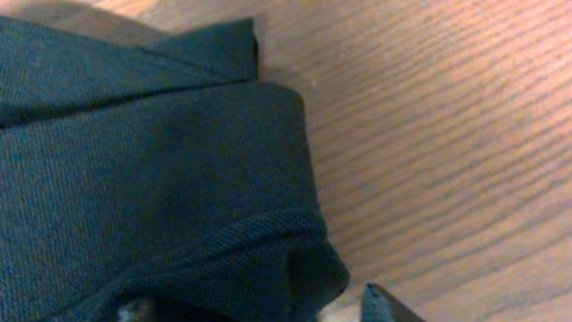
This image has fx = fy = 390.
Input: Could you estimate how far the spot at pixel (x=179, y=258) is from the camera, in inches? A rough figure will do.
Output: 4 in
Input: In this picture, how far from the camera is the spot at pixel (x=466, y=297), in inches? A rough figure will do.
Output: 6 in
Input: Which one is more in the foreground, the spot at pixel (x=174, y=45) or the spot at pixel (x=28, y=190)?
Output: the spot at pixel (x=28, y=190)
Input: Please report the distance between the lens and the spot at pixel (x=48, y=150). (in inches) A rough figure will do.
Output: 4 in
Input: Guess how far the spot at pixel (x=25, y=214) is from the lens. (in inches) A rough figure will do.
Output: 4 in
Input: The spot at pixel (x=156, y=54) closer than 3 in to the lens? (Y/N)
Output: N
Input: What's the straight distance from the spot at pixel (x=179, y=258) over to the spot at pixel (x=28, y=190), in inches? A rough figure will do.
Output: 2 in
